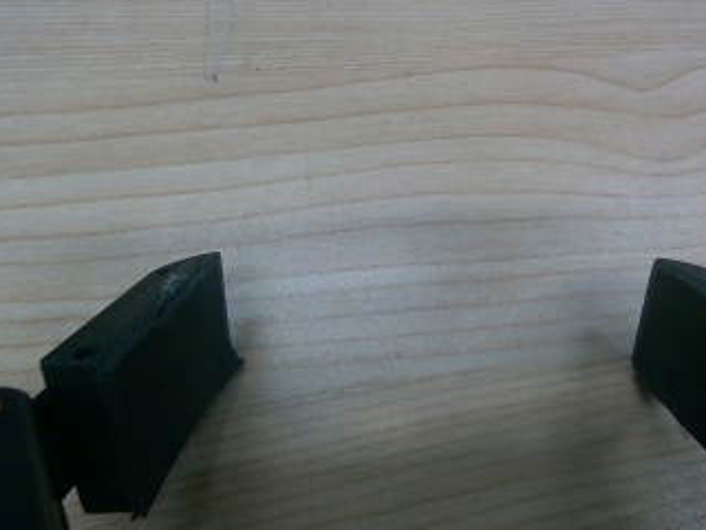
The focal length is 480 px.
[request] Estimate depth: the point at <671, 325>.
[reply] About 7.3 cm
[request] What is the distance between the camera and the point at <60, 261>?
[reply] About 11.4 cm
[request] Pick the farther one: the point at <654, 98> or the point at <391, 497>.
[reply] The point at <654, 98>
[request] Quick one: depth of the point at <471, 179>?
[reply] About 11.7 cm
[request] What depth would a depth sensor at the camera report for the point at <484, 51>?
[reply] About 13.7 cm
